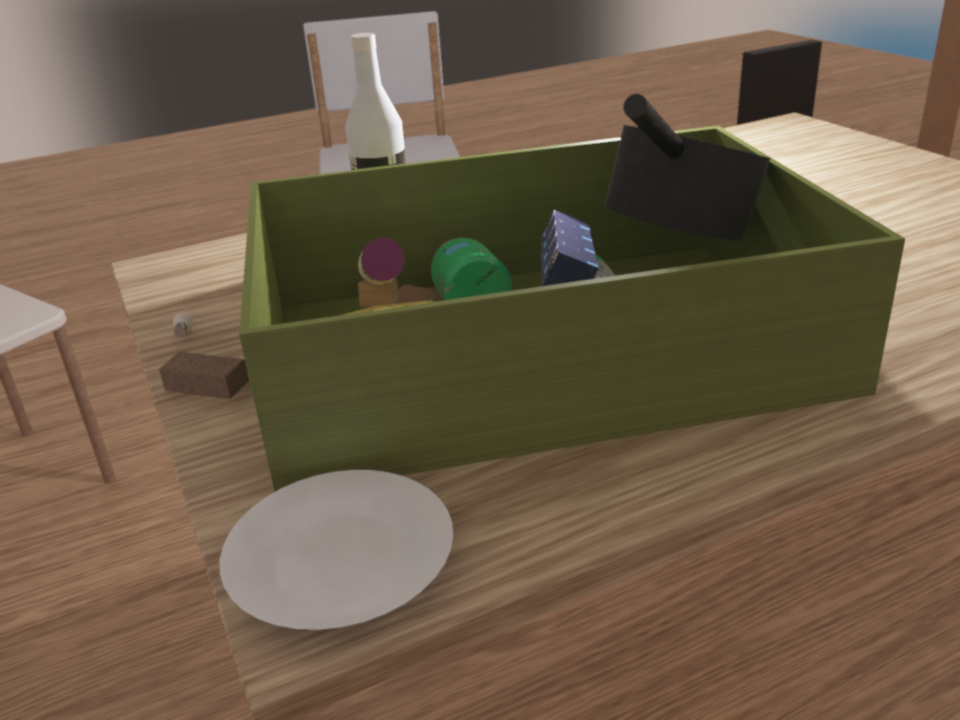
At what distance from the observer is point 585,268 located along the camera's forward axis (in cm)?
88.5

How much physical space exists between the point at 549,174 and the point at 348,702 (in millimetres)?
1005

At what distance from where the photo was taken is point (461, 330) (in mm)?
766

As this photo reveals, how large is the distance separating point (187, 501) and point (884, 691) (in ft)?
4.181

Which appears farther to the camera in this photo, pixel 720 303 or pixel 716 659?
pixel 716 659

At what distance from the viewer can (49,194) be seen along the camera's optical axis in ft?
13.668

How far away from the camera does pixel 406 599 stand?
2.163 feet

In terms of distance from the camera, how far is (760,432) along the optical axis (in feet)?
2.798

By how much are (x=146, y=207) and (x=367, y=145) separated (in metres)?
3.071

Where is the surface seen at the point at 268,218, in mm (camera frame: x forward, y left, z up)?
(1085, 259, 173)

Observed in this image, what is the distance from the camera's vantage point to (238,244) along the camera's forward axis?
4.437 feet

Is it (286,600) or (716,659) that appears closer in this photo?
(286,600)

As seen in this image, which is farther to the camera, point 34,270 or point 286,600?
point 34,270

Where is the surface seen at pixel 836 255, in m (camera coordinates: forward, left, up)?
(0.805, -0.324, 0.095)

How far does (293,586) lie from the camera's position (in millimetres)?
705

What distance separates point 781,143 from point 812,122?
0.153 meters

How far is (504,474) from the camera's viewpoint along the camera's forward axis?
0.820 m
